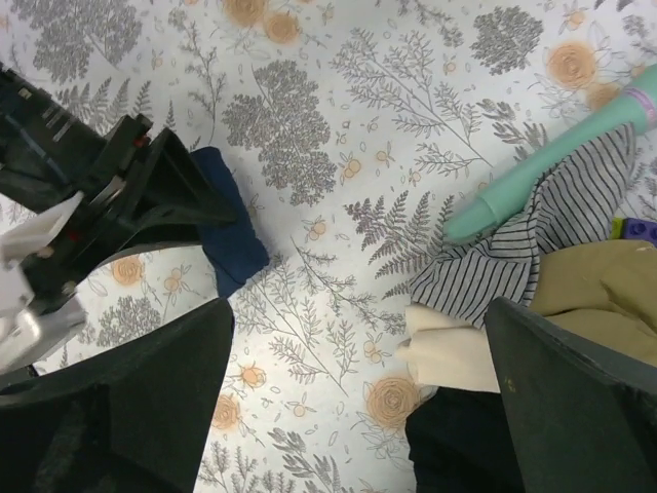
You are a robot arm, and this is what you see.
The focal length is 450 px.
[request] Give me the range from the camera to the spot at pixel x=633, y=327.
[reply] 30.3 cm
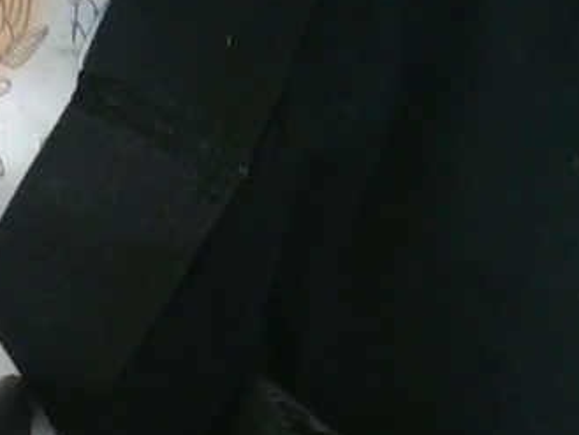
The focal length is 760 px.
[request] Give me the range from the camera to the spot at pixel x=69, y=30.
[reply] 13.6 cm
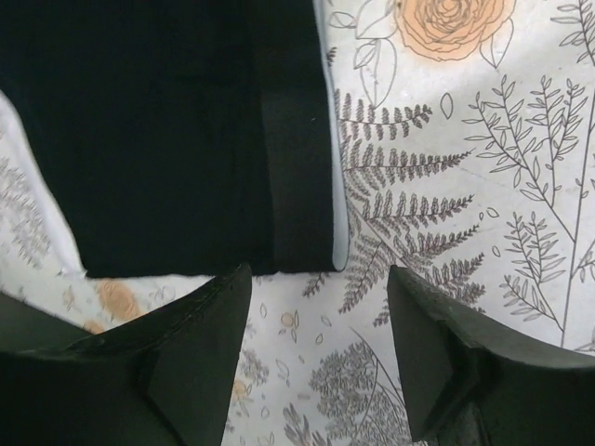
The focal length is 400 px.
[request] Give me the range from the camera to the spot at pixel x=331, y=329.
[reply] 20.2 cm
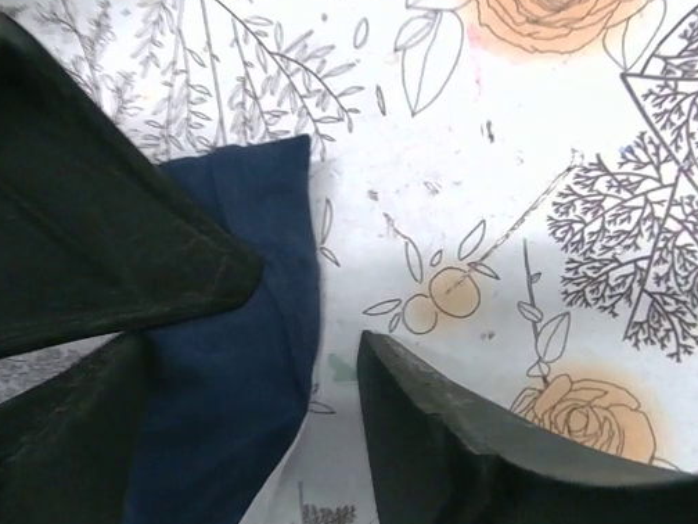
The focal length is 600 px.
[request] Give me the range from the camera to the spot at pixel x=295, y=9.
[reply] 16.5 cm
